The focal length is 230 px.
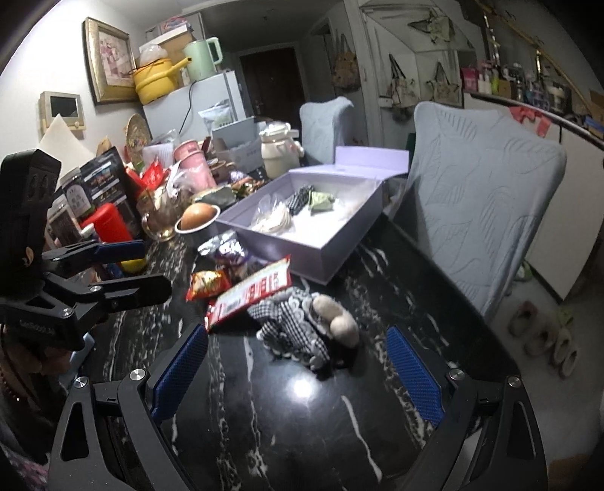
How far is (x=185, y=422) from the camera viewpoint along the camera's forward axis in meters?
0.18

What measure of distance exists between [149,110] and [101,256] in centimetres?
116.9

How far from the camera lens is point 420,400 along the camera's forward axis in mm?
70

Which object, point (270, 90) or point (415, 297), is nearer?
point (415, 297)

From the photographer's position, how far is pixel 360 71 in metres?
1.48

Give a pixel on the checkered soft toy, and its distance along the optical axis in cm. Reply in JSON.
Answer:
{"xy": [298, 327], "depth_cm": 20.3}

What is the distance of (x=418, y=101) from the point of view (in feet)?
5.33

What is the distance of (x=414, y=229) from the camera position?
0.58m

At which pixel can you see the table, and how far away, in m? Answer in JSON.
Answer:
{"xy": [340, 434], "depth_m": 0.156}

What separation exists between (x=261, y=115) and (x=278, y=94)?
1.504 feet

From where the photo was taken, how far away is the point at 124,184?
0.45m

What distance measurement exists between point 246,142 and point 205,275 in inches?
26.67

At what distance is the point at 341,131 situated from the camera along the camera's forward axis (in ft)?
1.93

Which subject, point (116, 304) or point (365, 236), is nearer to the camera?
point (116, 304)

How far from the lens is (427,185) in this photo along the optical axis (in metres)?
0.53

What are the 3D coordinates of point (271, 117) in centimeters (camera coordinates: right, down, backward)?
(-44.4, -234.7, -336.3)

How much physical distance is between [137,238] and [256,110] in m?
3.65

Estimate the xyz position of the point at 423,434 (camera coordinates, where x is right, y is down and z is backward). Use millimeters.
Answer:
(109, 153, -135)

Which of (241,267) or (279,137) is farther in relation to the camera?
(279,137)
